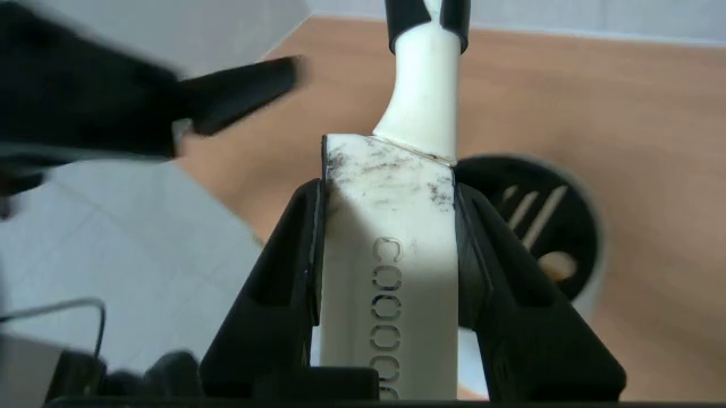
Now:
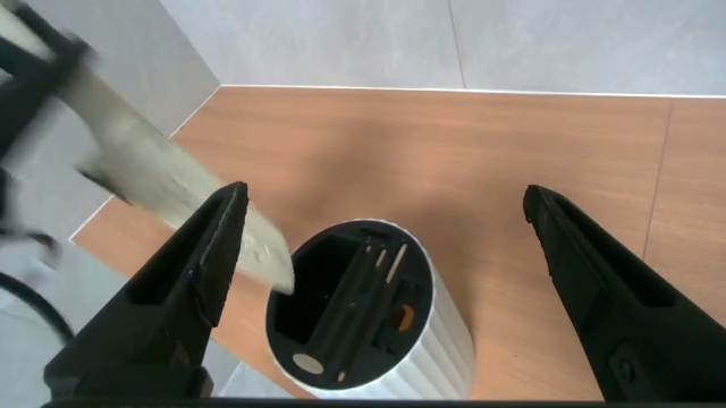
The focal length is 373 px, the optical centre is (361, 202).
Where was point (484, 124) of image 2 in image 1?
[625, 73]
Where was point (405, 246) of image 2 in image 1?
[564, 188]
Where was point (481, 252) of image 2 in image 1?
[607, 216]
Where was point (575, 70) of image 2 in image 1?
out of view
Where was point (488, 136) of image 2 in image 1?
[628, 87]
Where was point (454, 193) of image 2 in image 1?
[577, 147]
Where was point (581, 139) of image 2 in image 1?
out of view
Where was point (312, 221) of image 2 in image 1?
hidden
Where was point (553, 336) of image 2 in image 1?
[693, 321]
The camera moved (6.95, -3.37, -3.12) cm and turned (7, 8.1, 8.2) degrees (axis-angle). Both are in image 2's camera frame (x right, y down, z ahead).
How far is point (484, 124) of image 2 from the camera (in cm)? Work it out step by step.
Match in image 1: (625, 73)
Lens distortion: small
Without the rotation = (625, 73) rotated by (-7, -8.1, -8.2) degrees = (530, 102)
Parallax in x = 530 - 484 = 46 px
Pixels from centre = 530 - 361 = 169 px
Depth = (focal length * move right - pixels from centre * move ahead) / parallax = (373 * 6.95 - 169 * (-3.12)) / 46 = (2592.35 - (-527.28)) / 46 = 3119.63 / 46 = 67.8 cm
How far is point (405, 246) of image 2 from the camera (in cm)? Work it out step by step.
Match in image 1: (564, 188)
Lens distortion: small
Without the rotation = (564, 188) rotated by (-7, -8.1, -8.2) degrees = (499, 210)
Parallax in x = 499 - 405 = 94 px
Pixels from centre = 499 - 361 = 138 px
Depth = (focal length * move right - pixels from centre * move ahead) / parallax = (373 * 6.95 - 138 * (-3.12)) / 94 = (2592.35 - (-430.56)) / 94 = 3022.91 / 94 = 32.2 cm
